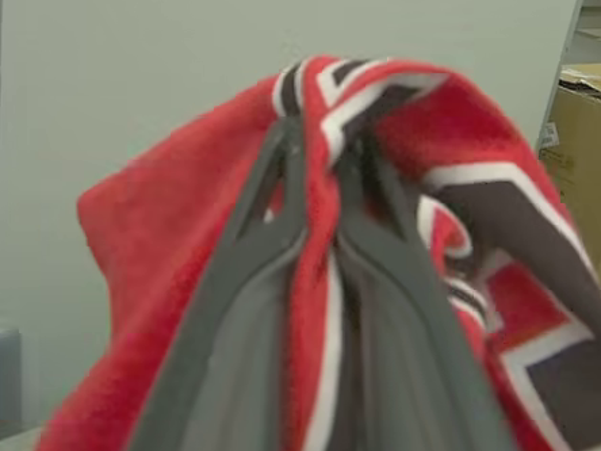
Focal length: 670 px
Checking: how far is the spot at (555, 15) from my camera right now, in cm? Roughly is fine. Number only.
90
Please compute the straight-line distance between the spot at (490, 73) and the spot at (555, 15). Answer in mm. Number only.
136
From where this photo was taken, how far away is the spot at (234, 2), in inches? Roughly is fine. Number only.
24
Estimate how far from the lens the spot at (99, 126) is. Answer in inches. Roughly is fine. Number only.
24
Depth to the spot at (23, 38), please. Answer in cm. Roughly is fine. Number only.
52
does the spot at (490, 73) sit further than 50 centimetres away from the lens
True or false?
True.
